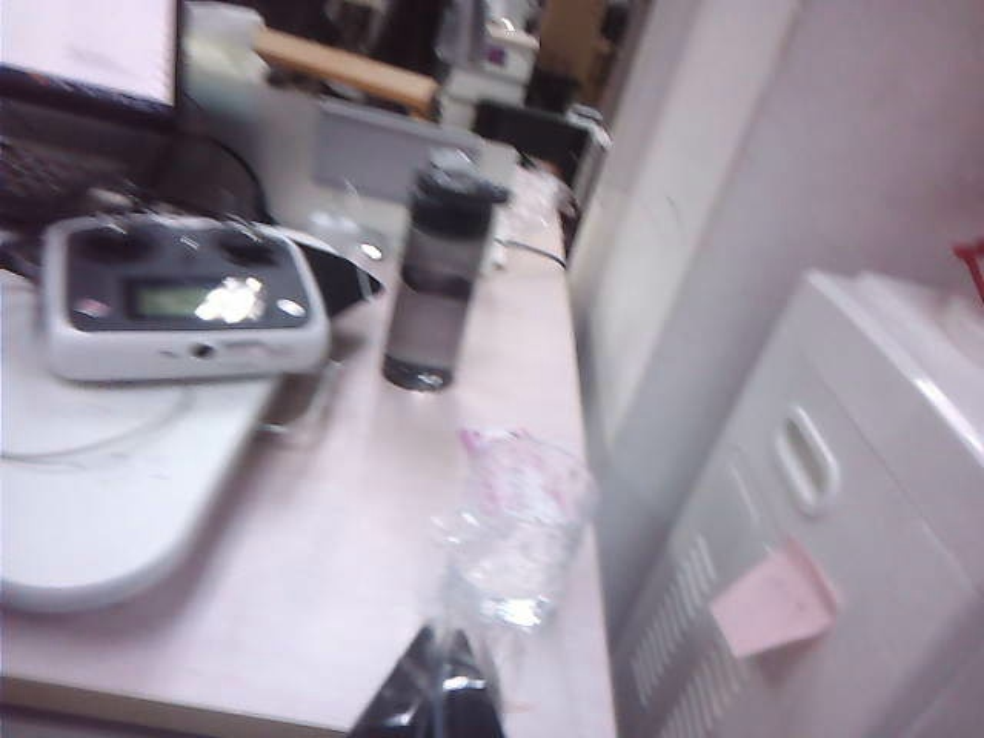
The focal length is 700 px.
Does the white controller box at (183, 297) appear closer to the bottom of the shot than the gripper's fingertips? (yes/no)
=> No
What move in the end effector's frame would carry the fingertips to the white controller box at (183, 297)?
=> Left: 20.4cm, down: 10.1cm, forward: 35.8cm
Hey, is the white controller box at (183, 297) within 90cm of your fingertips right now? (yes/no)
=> Yes
